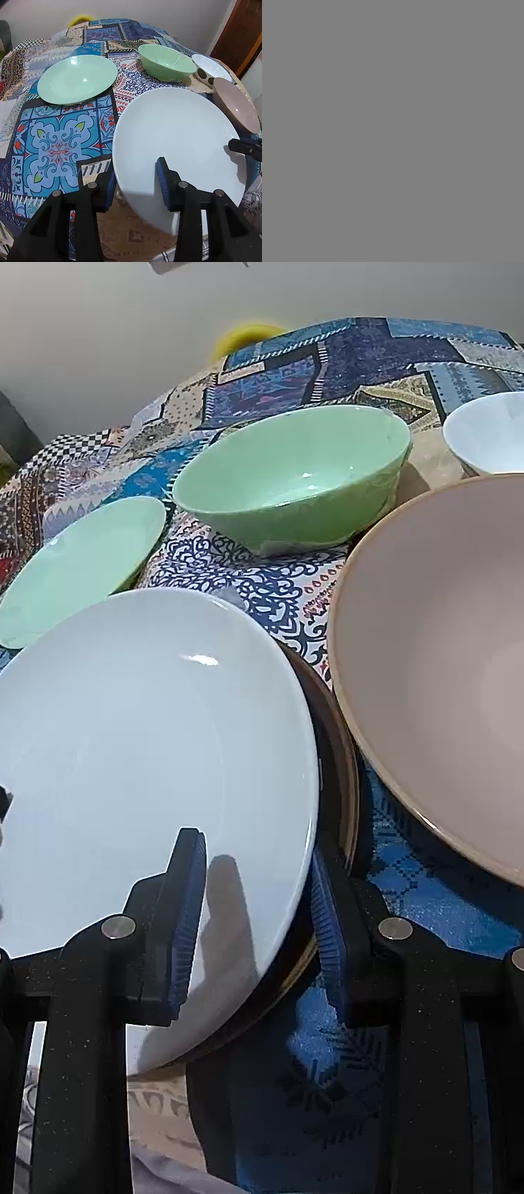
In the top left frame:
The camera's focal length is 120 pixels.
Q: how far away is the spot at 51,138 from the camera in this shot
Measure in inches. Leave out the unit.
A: 6.5
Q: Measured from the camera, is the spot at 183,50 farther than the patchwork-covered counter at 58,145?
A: yep
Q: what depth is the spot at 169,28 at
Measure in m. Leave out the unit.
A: 1.190
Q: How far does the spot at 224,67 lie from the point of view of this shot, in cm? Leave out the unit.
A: 31.5
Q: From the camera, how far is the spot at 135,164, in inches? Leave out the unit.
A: 4.4
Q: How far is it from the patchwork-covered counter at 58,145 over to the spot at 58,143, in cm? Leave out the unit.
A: 0.3
